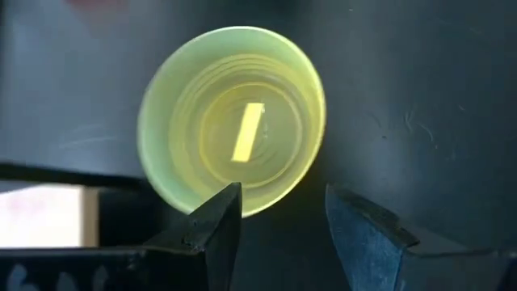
> The yellow bowl @ (233,131) is to the right of the end effector, true? Return a boolean.
false
> The yellow bowl @ (233,131): still ahead of the fingertips after they advance 20 cm in the direction they face? Return a boolean.
false
